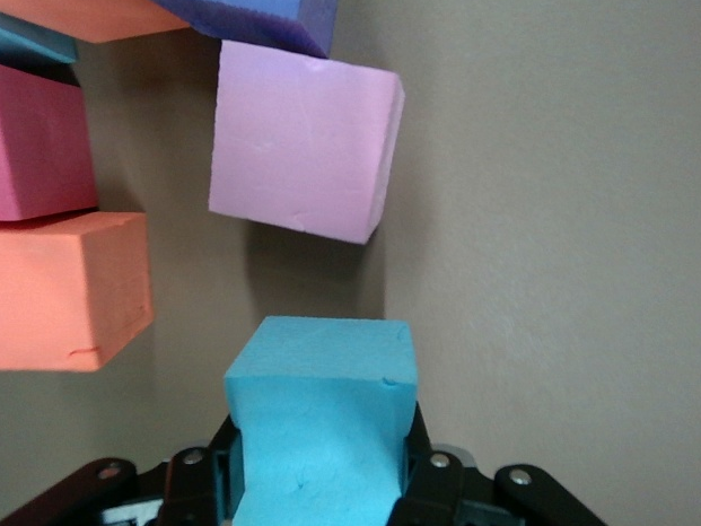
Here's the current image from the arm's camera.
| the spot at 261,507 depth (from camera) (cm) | 13 |
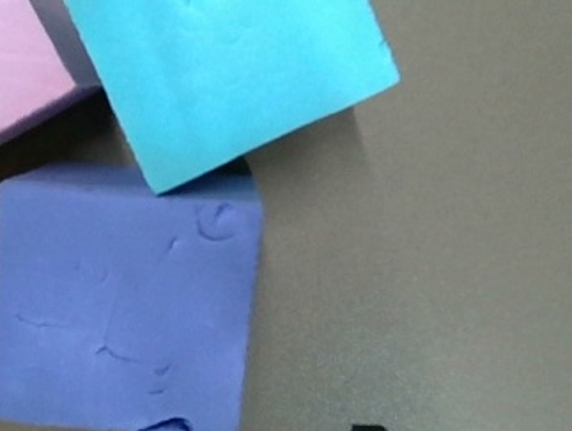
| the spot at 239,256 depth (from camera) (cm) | 16 |
